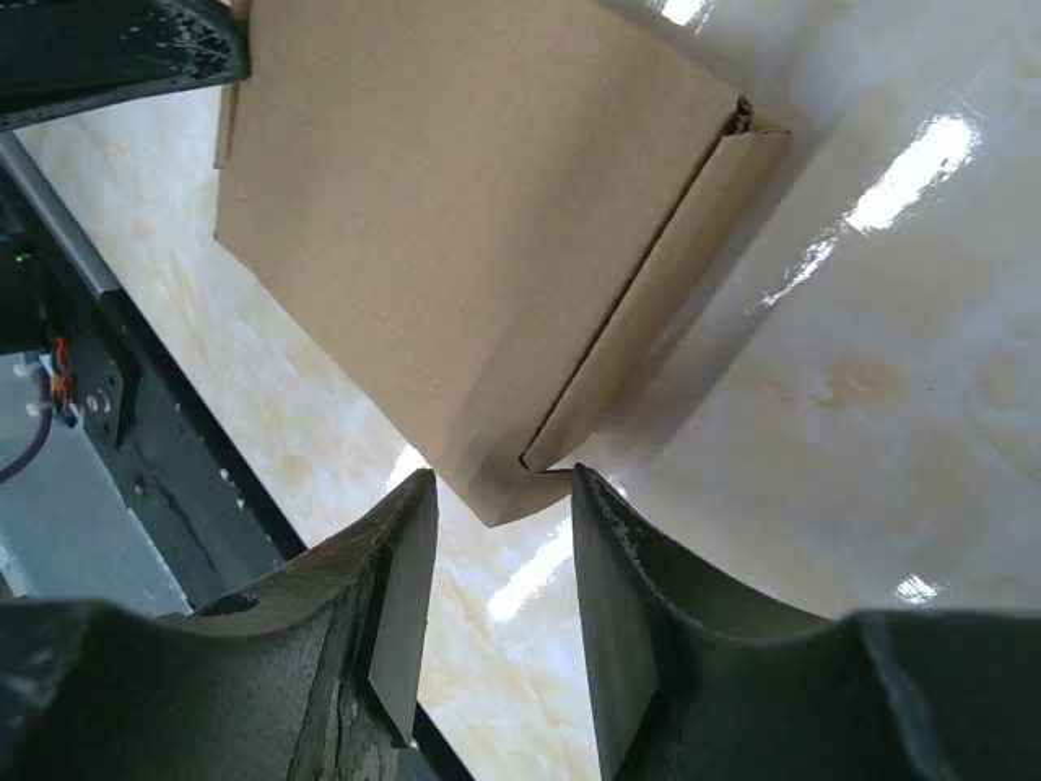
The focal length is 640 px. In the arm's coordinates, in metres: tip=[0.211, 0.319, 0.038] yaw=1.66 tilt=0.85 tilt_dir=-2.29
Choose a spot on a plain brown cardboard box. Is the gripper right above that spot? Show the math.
Plain brown cardboard box: pixel (482, 194)
Spot straight below the gripper: (504, 482)
Offset right in the image ≈ -0.003 m
Offset up in the image ≈ 0.065 m
Image right, in the arm's axes = (cos(yaw), sin(yaw)) = (cos(1.66), sin(1.66)) = (-0.089, 0.996)
Image up, in the arm's axes = (-sin(yaw), cos(yaw)) = (-0.996, -0.089)
Move = offset right × image right + offset up × image up = -0.003 × (-0.089, 0.996) + 0.065 × (-0.996, -0.089) = (-0.064, -0.009) m
Target = tip + move = (0.211, 0.319) + (-0.064, -0.009) = (0.147, 0.310) m
Length of the move = √((-0.064)² + (-0.009)²) = 0.065 m
Lined up (within 0.02 m)? 0.065 ≥ 0.02, so no
